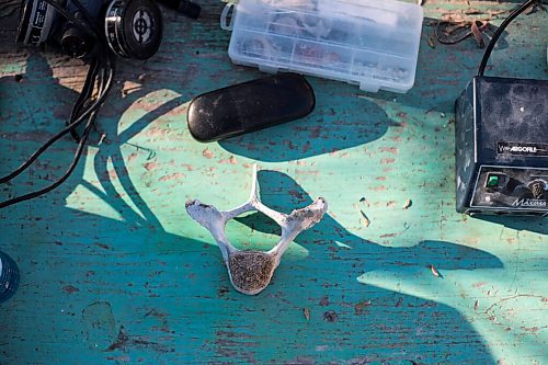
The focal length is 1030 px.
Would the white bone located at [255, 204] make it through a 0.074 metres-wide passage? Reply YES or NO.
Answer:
NO
